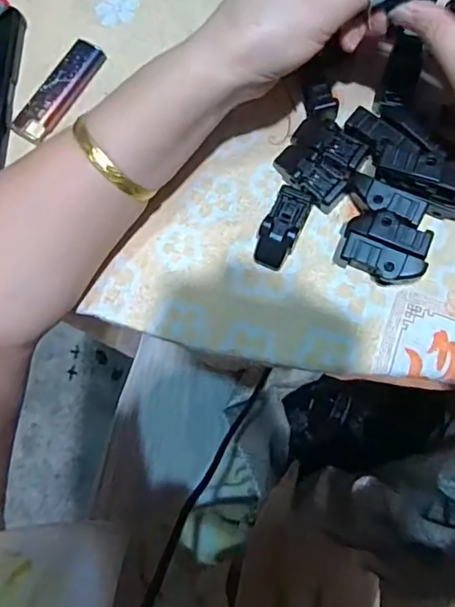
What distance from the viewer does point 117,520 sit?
1.794ft

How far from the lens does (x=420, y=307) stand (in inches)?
12.02

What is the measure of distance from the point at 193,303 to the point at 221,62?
14.2 cm

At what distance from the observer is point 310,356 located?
311mm

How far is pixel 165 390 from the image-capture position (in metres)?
0.582

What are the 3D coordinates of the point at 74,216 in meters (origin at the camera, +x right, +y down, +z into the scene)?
(-0.078, -0.047, 0.280)

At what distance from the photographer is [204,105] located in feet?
0.836

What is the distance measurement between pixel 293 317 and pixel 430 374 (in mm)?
85

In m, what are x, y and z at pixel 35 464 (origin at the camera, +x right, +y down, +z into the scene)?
(-0.373, 0.307, 1.156)

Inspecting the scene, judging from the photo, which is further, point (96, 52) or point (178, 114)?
point (96, 52)

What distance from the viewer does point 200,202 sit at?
335 millimetres

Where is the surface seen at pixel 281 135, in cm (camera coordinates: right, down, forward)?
(3.7, -11.3, 33.6)

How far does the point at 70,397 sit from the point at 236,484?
2.335ft

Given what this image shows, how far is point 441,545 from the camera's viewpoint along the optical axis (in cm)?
48.2

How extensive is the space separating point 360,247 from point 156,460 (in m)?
0.344

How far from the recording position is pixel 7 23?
0.363 metres

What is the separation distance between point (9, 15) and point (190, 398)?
0.384 meters

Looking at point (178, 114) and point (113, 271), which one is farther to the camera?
point (113, 271)

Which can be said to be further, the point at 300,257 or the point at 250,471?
the point at 250,471

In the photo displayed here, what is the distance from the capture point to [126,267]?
0.330 m

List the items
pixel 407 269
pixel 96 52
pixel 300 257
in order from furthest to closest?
1. pixel 96 52
2. pixel 300 257
3. pixel 407 269

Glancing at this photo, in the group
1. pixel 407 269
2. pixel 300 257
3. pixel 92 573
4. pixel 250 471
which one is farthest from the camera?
pixel 250 471

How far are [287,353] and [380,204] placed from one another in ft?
0.339
